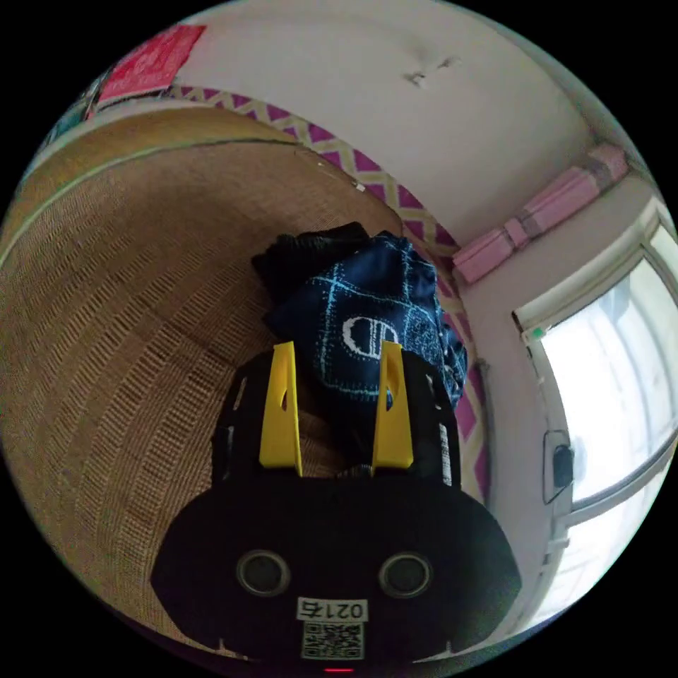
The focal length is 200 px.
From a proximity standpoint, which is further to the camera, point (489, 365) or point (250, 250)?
point (489, 365)

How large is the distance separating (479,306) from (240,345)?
140.5cm

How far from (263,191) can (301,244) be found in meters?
0.39

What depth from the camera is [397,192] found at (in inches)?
48.55

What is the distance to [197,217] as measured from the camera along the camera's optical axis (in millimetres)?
319

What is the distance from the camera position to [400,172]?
1.11 metres

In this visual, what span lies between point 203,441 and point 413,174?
1.81 meters

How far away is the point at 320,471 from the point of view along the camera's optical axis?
0.876ft

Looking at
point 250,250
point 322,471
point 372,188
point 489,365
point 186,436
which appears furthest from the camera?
point 372,188

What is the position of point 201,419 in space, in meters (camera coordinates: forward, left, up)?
(0.209, 0.178, -0.094)

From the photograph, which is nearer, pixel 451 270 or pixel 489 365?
pixel 489 365

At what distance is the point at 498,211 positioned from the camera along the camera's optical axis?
106.1 centimetres

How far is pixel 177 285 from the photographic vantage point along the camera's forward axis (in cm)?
25.3

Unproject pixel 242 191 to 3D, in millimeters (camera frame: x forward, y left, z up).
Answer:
(435, 285, 447)

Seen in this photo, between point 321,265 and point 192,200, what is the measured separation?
0.39m

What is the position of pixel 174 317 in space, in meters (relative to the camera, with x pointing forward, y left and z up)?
(0.235, 0.247, 0.042)

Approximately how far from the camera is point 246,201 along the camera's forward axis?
42.7cm

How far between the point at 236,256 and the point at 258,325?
0.17m

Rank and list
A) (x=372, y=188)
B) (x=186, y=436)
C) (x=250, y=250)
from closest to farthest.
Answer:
(x=186, y=436)
(x=250, y=250)
(x=372, y=188)

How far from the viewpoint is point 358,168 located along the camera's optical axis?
115.3 cm

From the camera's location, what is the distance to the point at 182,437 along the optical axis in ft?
0.61

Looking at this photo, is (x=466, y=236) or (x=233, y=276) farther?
(x=466, y=236)

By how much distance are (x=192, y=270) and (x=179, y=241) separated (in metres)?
0.09
